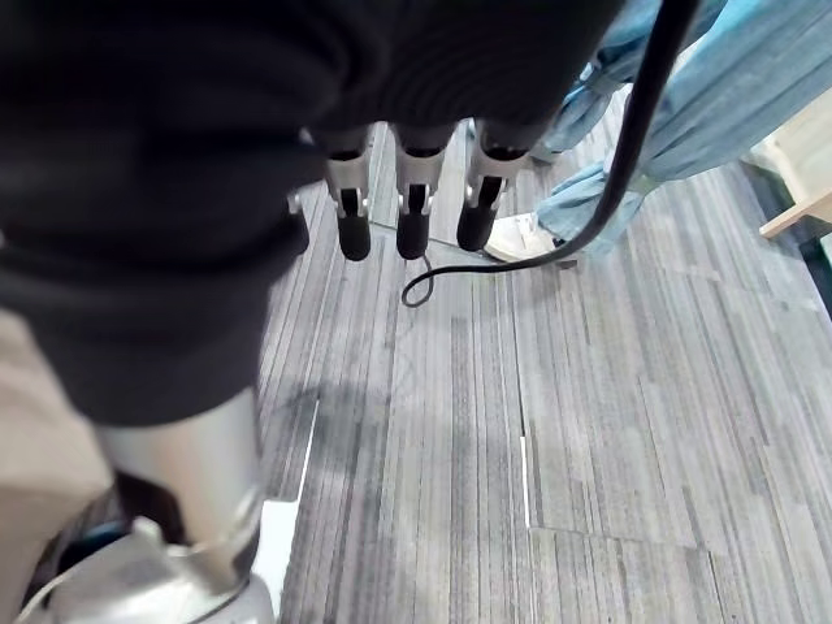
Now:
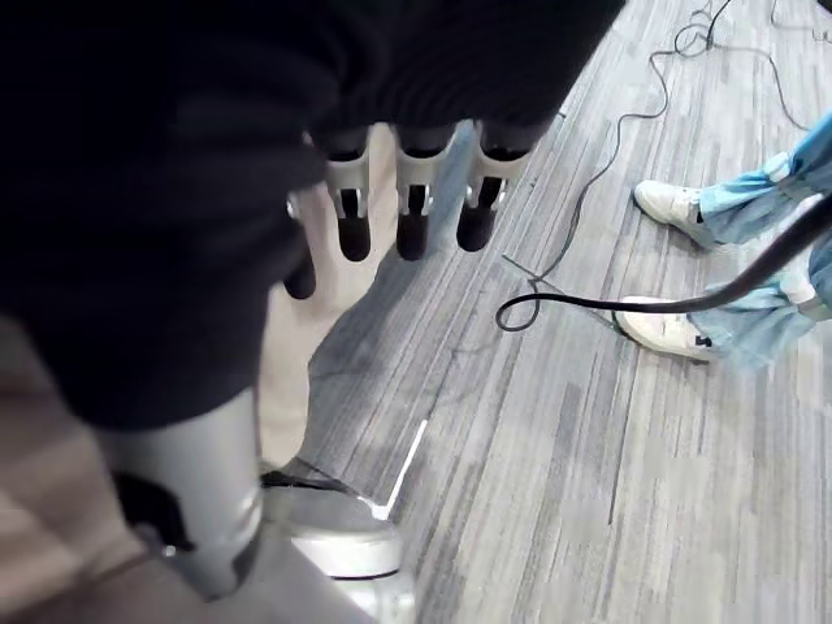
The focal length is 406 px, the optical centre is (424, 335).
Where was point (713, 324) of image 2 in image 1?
on the gripper
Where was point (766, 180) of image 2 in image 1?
moved
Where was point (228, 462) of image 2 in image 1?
[328, 380]
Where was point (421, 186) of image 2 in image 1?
on the gripper
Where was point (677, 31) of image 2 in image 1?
out of view
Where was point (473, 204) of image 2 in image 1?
on the gripper
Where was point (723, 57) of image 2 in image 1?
out of view
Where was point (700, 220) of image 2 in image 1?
moved
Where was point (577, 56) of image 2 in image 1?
on the gripper
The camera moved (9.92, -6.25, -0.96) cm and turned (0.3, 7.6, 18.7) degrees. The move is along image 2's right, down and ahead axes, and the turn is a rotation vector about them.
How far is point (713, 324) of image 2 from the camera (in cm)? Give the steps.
Same point in image 1: it moves with the camera, so can't triangulate
Depth ≈ 5.2 cm
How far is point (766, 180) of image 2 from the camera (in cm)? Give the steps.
Same point in image 1: it moved, so can't triangulate
Depth ≈ 4.4 cm
